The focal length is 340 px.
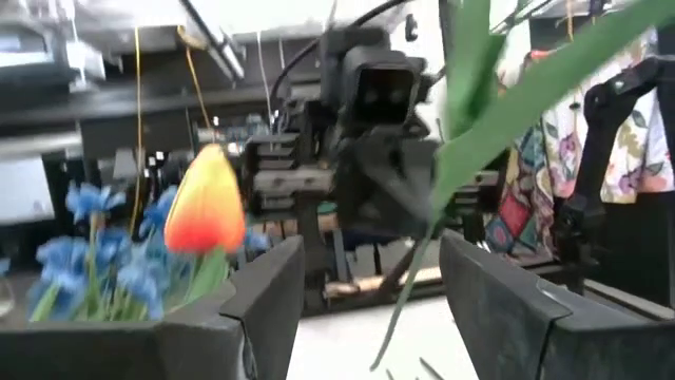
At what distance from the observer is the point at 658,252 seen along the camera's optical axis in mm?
2147

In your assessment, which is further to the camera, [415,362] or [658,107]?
[658,107]

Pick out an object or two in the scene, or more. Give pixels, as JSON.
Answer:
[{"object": "stem", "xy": [406, 290]}]

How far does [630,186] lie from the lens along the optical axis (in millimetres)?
2153

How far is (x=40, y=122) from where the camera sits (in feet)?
13.733

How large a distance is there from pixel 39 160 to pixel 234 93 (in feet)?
8.227

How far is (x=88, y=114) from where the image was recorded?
4281 millimetres

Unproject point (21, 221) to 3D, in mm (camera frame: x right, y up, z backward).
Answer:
(-3927, -342, -4160)

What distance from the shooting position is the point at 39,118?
417.9 cm

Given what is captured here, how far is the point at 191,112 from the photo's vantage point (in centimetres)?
450.0

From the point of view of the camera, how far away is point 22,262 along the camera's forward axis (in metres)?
4.208

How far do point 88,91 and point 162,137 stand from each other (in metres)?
1.030

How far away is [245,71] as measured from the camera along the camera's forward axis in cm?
454.0

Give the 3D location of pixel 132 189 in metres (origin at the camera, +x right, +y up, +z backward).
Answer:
(-2.497, 0.046, -4.062)

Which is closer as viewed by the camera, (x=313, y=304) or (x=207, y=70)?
(x=313, y=304)

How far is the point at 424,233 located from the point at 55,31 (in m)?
4.557

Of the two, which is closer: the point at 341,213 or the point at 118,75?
the point at 341,213

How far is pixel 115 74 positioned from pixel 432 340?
200.73 inches
